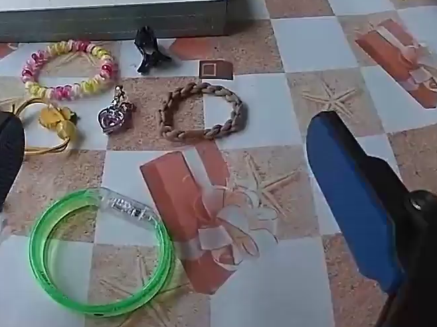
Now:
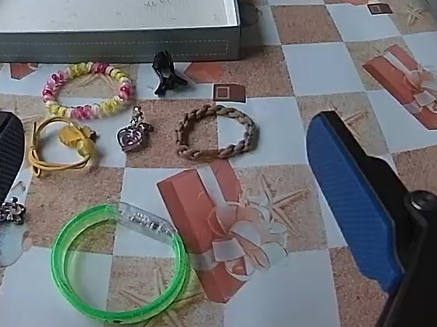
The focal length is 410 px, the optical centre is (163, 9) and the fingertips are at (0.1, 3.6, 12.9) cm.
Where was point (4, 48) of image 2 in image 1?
out of view
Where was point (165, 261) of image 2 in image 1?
[148, 249]
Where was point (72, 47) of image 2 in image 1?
[52, 24]
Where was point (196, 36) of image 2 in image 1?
[181, 10]
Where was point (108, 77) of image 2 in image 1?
[89, 56]
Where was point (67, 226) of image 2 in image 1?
[46, 213]
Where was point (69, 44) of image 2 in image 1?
[49, 22]
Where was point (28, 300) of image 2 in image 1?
[7, 292]
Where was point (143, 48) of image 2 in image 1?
[125, 24]
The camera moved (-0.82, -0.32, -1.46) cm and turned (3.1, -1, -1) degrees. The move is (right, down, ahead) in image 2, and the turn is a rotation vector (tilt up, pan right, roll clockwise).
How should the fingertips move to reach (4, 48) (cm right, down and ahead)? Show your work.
Match in image 1: out of view, so can't triangulate
Depth ≈ 34.9 cm
Right of the camera ≈ -14.3 cm
Down from the camera ≈ 3.5 cm
Offset = (right, down, depth) − fingertips = (-14.3, 3.5, 34.9) − (0.1, 3.6, 12.9) = (-14.4, -0.1, 22.0) cm
Between the fingers? no
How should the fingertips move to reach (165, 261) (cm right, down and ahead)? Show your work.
Match in image 1: (148, 249)
Lens distortion: too large to triangulate
Depth ≈ 20.3 cm
Right of the camera ≈ 0.1 cm
Down from the camera ≈ 14.5 cm
Offset = (right, down, depth) − fingertips = (0.1, 14.5, 20.3) − (0.1, 3.6, 12.9) = (0.0, 10.9, 7.4) cm
Between the fingers? no
